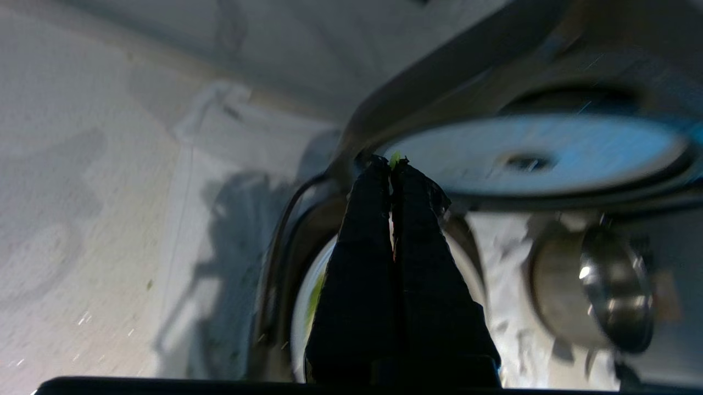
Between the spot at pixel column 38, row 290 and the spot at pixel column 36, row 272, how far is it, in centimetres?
1.9 centimeters
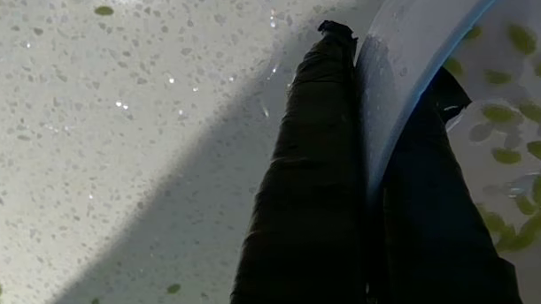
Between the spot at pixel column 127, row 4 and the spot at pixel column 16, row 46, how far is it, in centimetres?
5.4 centimeters
